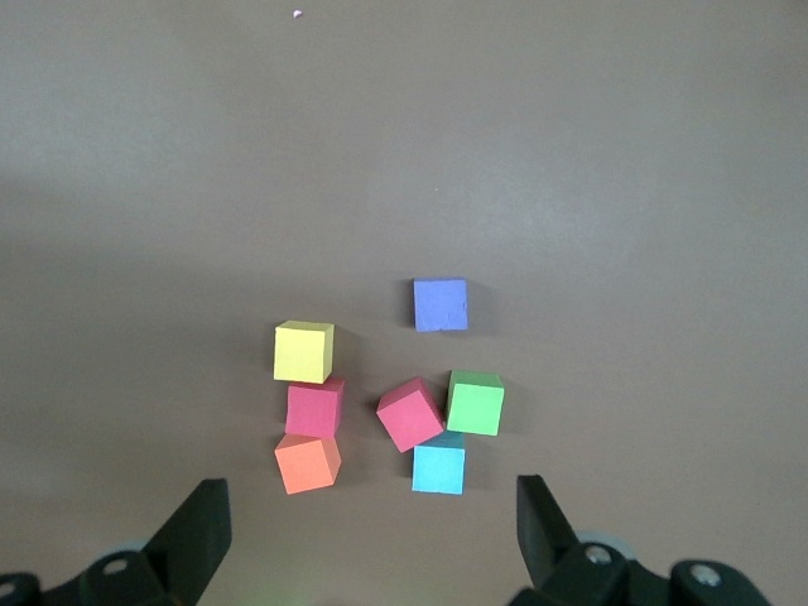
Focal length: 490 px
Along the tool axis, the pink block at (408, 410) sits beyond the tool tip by 40.4 cm.
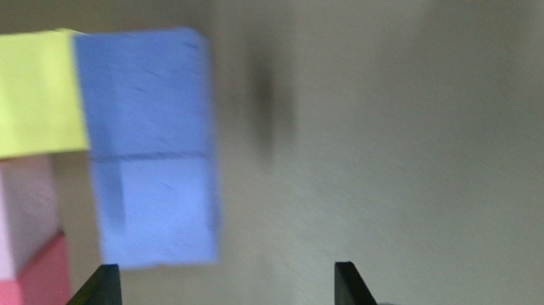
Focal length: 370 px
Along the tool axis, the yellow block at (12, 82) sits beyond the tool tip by 1.9 cm.
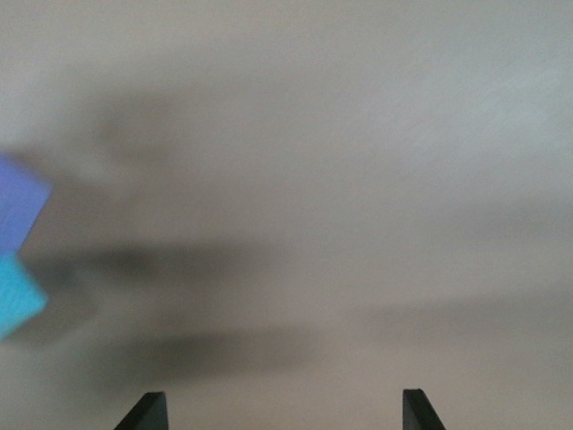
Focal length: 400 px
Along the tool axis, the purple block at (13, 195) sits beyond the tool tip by 13.5 cm.
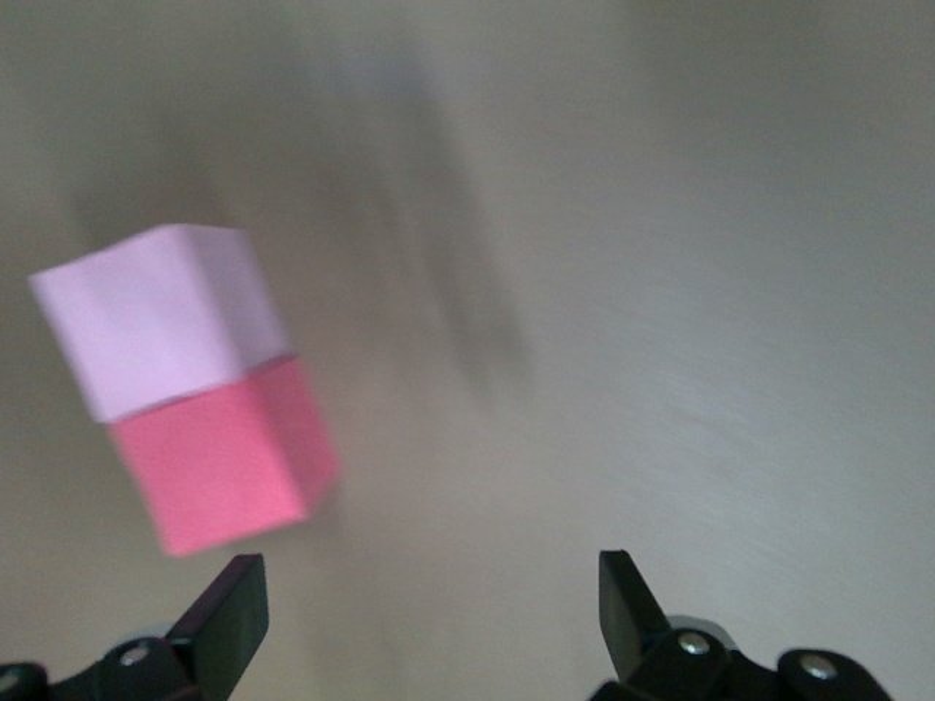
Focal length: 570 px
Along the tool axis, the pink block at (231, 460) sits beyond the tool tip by 5.8 cm.
